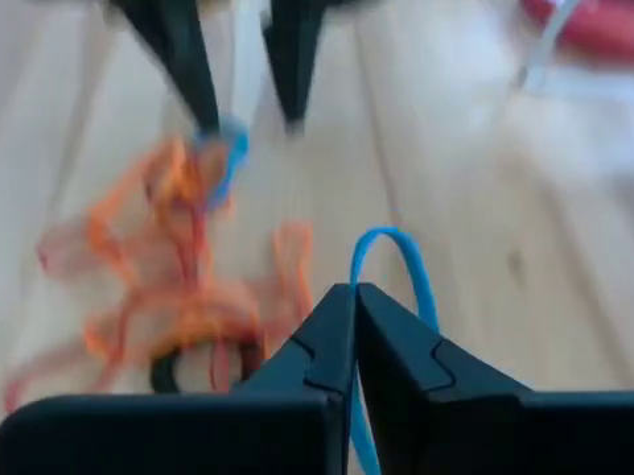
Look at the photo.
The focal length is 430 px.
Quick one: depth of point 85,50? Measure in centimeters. Roughly 29.4 centimeters.
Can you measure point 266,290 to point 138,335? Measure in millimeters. Roughly 63 millimeters.
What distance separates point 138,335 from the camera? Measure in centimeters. Roughly 19.9 centimeters.
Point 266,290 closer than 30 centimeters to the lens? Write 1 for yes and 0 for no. 1
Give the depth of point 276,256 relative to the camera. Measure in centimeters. Roughly 23.1 centimeters.
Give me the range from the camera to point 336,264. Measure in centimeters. Roughly 23.4 centimeters.
